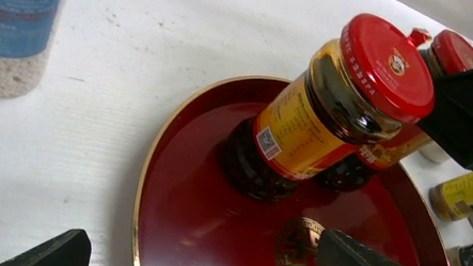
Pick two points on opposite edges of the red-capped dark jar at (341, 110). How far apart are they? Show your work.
Actual span ≈ 14.6 cm
Opposite edges: (250, 194), (425, 34)
Apparent span = √((425 − 250)² + (194 − 34)²) = 237 px
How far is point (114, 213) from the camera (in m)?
0.257
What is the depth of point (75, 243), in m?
0.139
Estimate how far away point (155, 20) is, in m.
0.338
